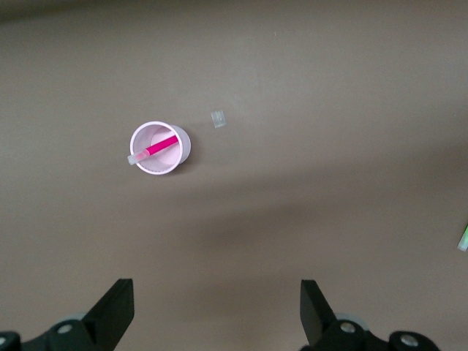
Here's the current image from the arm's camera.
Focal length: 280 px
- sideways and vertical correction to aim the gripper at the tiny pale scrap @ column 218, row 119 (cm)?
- left by 2.6 cm / up by 14.3 cm
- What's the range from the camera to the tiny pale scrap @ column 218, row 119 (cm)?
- 55.4 cm
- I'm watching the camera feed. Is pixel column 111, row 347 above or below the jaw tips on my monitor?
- below
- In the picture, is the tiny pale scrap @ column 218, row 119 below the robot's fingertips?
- no
